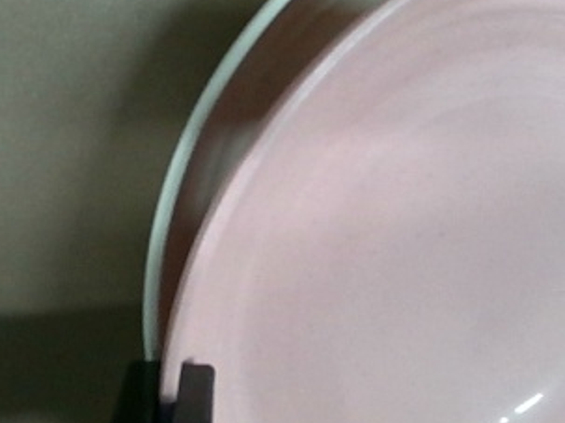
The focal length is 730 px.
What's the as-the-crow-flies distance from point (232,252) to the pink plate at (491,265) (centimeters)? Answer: 7.7
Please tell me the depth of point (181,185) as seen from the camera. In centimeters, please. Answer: 17.3
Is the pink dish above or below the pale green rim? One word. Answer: Above
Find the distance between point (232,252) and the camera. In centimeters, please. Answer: 16.2
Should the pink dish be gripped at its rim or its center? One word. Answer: Rim
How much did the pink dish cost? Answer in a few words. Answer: Can't tell from the photo.
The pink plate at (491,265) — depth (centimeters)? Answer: 20.0
